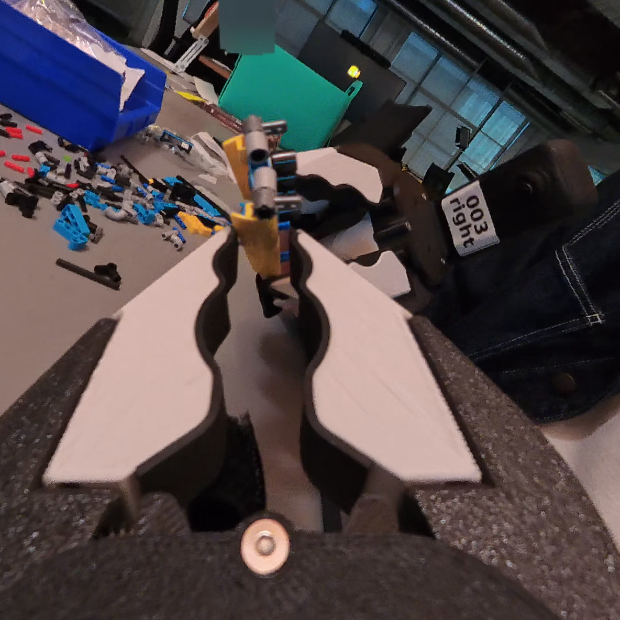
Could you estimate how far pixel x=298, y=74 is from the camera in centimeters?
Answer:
Approx. 129.5 centimetres.
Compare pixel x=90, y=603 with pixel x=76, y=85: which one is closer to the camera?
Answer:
Pixel x=90, y=603.
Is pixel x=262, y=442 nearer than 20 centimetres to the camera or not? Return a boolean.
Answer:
False
